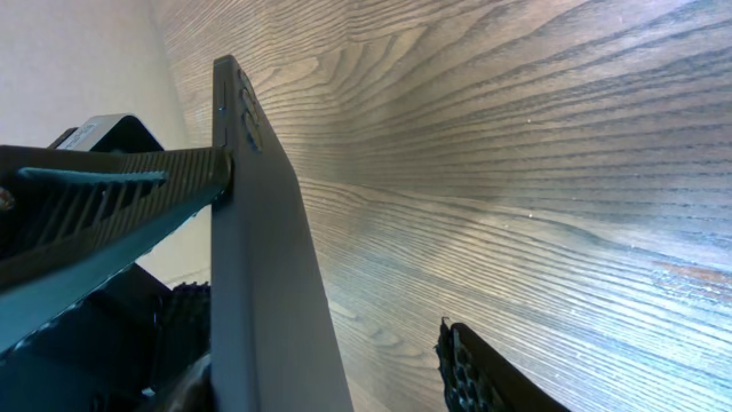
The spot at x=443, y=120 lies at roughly 25.5 cm from the camera.
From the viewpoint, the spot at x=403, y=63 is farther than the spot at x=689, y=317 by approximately 8.4 cm.
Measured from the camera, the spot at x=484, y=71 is 22.2 cm away.
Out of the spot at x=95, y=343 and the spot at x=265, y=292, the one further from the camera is the spot at x=95, y=343.
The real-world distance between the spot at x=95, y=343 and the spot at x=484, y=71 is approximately 23.1 cm.
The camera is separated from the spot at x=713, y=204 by 16.1 cm.
